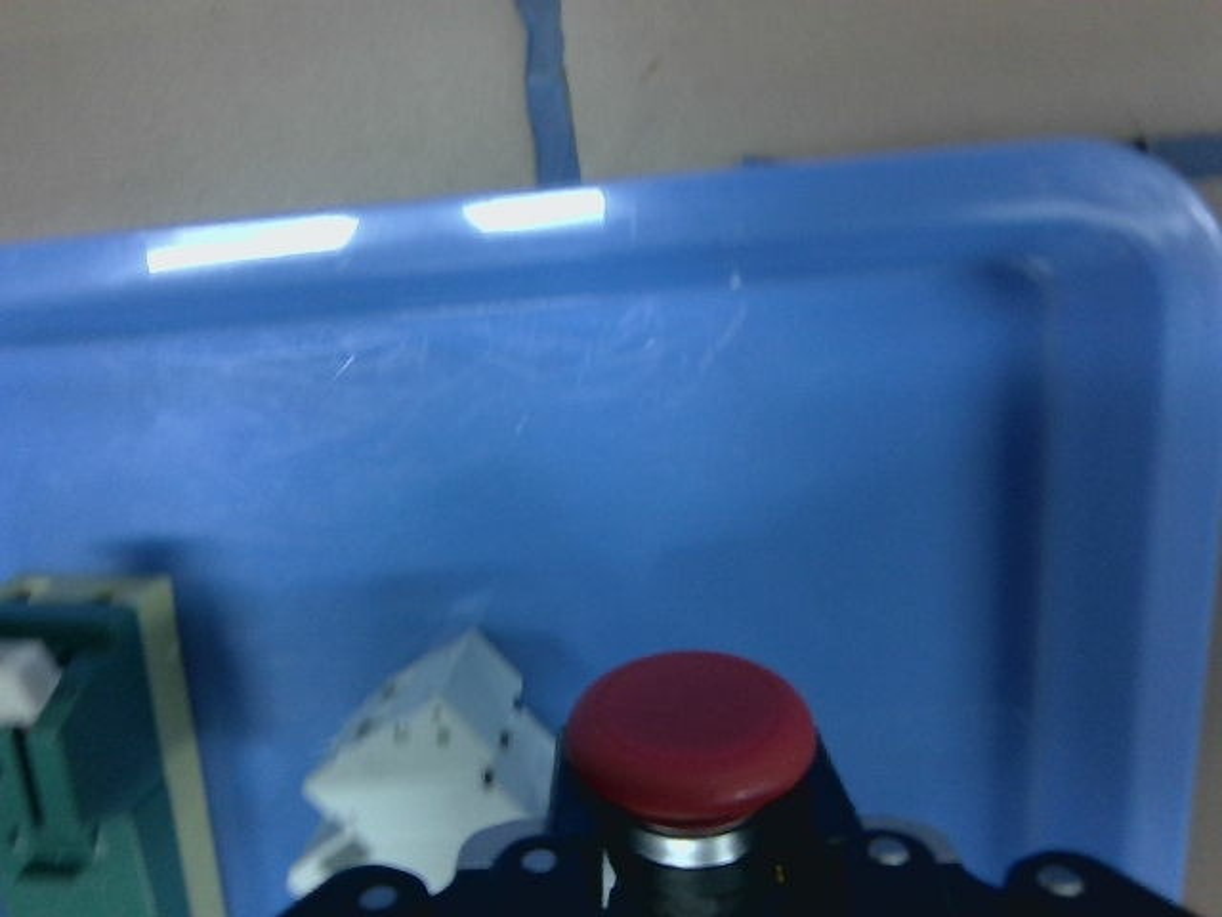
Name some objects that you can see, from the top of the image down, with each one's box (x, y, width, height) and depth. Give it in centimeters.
1. blue plastic tray: [0, 143, 1222, 774], 20.3 cm
2. green electronic component: [0, 579, 225, 338], 20.3 cm
3. white plastic part: [288, 630, 268, 266], 19.4 cm
4. white plastic part: [0, 640, 61, 88], 19.2 cm

